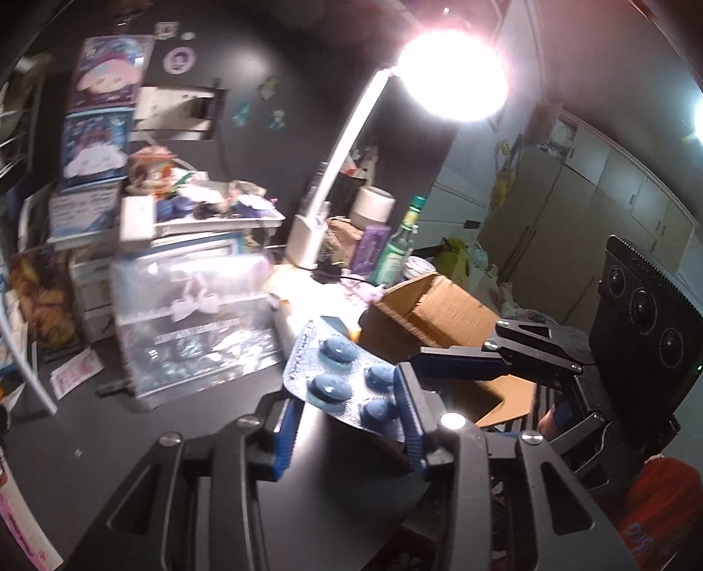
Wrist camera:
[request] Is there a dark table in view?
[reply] Yes
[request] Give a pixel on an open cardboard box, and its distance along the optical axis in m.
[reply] (x=440, y=309), 0.380m
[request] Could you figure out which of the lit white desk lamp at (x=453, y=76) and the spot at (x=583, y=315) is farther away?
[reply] The spot at (x=583, y=315)
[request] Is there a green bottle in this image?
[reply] Yes
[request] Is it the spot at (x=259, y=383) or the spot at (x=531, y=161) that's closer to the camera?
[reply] The spot at (x=259, y=383)
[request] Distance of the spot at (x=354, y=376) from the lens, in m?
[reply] 0.118m
